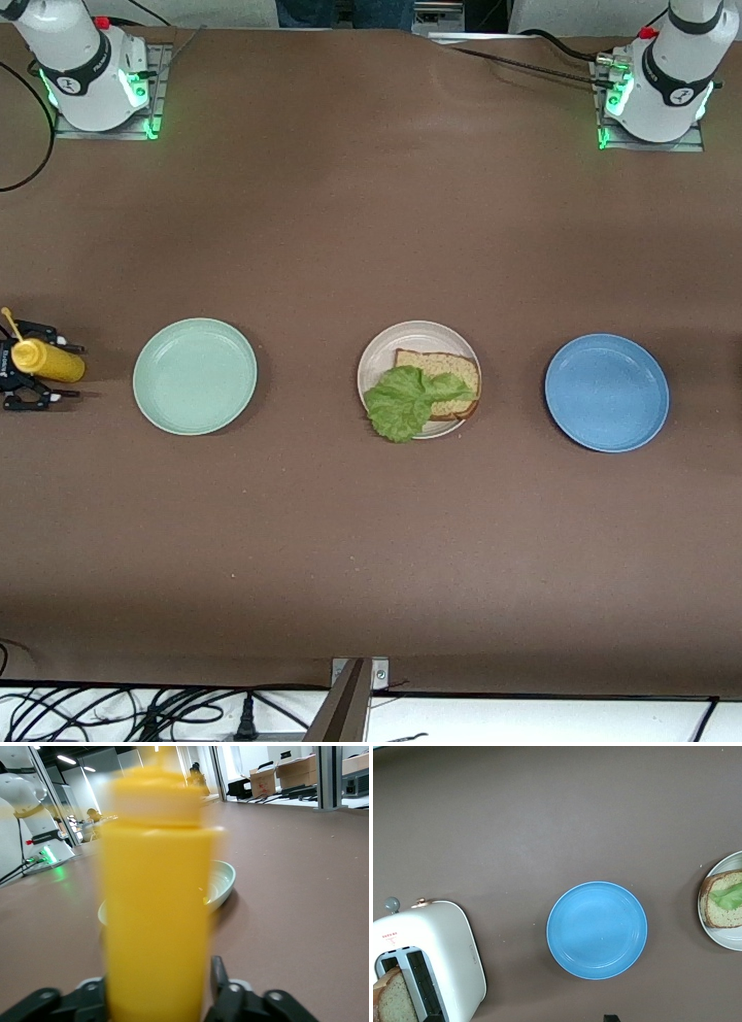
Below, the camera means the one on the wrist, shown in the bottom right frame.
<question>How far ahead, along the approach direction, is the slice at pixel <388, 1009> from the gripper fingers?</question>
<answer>0.202 m.</answer>
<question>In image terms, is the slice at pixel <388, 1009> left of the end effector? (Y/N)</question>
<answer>Y.</answer>
